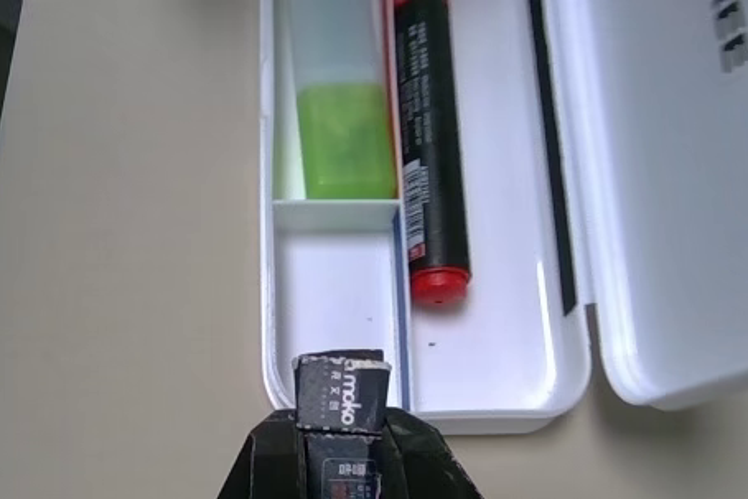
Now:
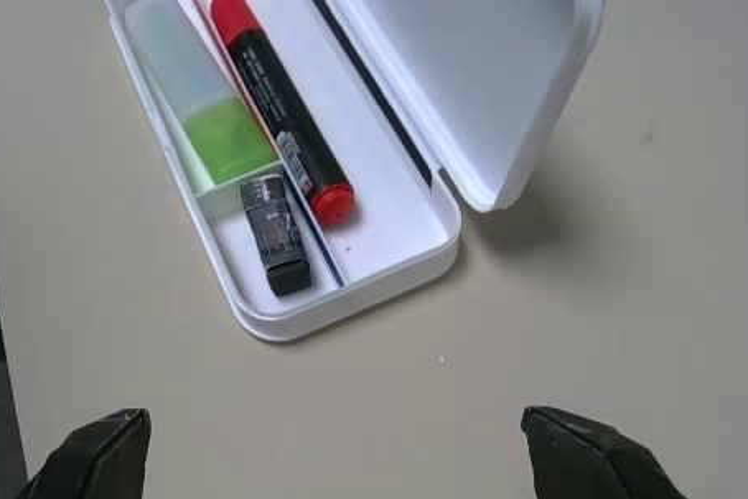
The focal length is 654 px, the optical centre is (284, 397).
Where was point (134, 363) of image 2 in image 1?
[119, 378]
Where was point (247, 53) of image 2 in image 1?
[417, 30]
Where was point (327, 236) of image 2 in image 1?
[414, 318]
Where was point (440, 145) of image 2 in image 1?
[603, 275]
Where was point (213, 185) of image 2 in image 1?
[303, 196]
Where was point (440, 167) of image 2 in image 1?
[591, 302]
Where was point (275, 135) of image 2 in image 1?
[406, 162]
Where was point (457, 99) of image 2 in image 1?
[656, 235]
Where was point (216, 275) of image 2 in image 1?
[261, 308]
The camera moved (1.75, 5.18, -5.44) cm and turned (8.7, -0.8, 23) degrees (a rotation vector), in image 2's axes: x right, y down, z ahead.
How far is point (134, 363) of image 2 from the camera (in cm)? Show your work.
In image 1: (119, 378)
Lens distortion: small
Without the rotation = (119, 378) rotated by (-8.7, 0.8, -23) degrees = (152, 540)
Disparity in y = 540 - 363 = 177 px
Pixels from centre = 540 - 397 = 143 px
Depth = (focal length × move down - pixels from centre × move ahead) / disparity = (654 × 5.18 - 143 × (-5.44)) / 177 = (3387.72 - (-777.92)) / 177 = 4165.64 / 177 = 23.5 cm
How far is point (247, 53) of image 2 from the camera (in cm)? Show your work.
In image 1: (417, 30)
Lens distortion: small
Without the rotation = (417, 30) rotated by (-8.7, 0.8, -23) degrees = (292, 126)
Disparity in y = 126 - 53 = 73 px
Pixels from centre = 126 - 397 = -271 px
Depth = (focal length × move down - pixels from centre × move ahead) / disparity = (654 × 5.18 - (-271) × (-5.44)) / 73 = (3387.72 - 1474.24) / 73 = 1913.48 / 73 = 26.2 cm
